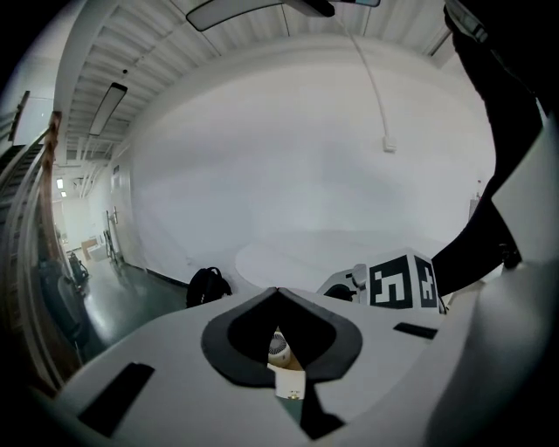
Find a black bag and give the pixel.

[207, 285]

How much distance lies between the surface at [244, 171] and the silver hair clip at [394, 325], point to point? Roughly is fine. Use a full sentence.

The camera can't see the silver hair clip from here.

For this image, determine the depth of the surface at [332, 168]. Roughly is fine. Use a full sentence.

The photo places the surface at [332, 168] at a depth of 716 mm.

